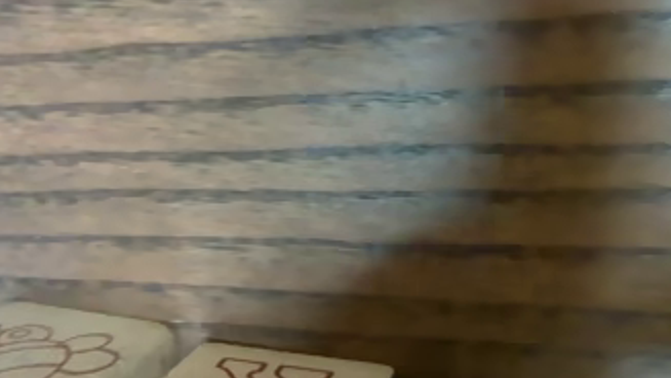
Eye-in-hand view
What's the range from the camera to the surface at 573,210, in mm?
Depth: 85 mm.

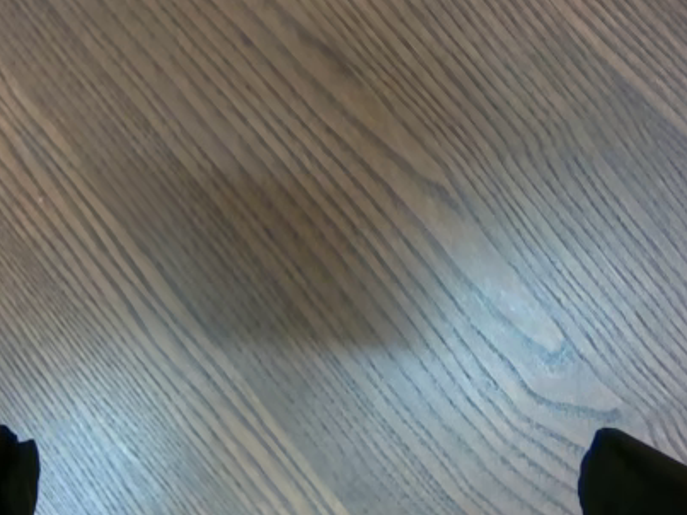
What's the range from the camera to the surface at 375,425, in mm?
Depth: 250 mm.

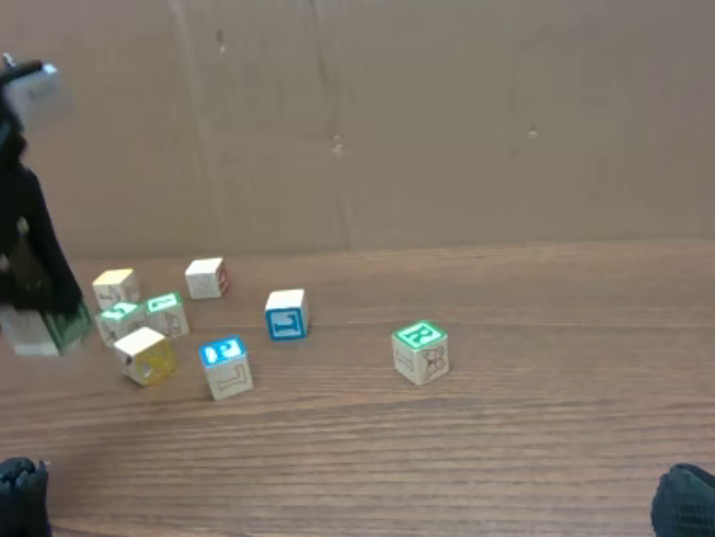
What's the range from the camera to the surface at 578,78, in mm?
Depth: 536 mm.

